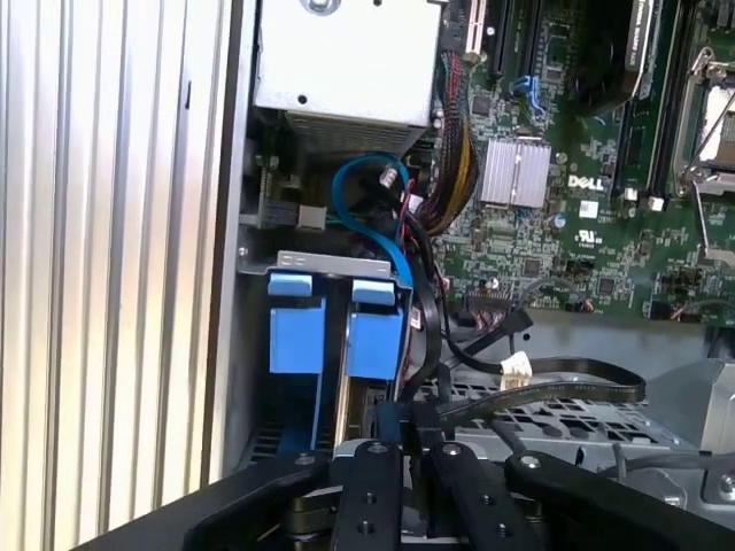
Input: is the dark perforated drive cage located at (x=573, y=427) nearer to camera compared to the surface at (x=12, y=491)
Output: Yes
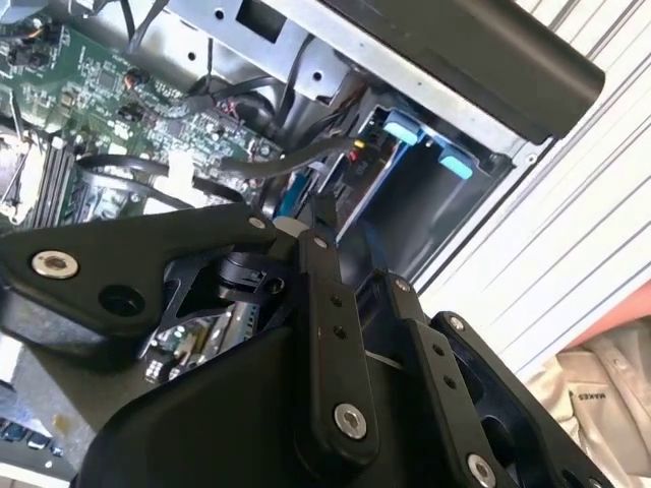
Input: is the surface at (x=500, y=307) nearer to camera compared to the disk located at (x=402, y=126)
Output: No
